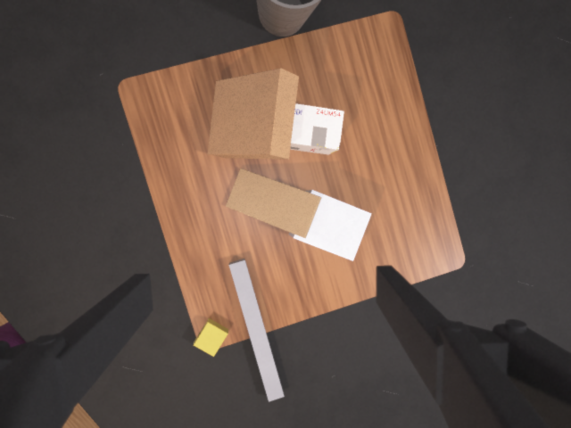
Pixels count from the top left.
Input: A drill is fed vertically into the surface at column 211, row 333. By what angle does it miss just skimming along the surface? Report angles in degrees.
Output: 90
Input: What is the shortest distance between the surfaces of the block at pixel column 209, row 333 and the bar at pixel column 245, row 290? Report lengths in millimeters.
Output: 22
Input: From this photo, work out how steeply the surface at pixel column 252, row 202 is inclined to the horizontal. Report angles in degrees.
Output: 28
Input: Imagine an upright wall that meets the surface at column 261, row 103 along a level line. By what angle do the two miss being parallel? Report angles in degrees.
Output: 39
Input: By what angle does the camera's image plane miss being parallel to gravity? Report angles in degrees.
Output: 83
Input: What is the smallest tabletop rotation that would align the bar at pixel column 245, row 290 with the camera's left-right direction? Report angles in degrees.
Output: 74
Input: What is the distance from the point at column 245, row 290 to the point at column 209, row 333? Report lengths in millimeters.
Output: 62
